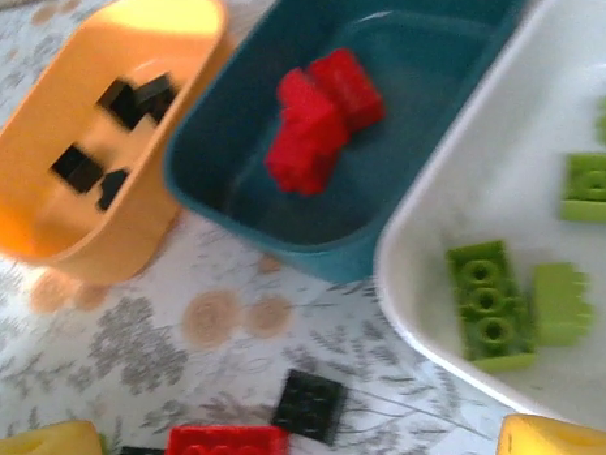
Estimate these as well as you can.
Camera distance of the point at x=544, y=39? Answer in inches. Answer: 11.4 inches
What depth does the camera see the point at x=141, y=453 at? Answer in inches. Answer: 10.9 inches
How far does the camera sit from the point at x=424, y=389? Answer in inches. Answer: 10.4 inches
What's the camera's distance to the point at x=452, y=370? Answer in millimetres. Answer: 206 millimetres
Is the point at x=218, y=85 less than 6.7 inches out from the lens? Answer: no
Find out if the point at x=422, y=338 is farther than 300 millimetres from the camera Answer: no
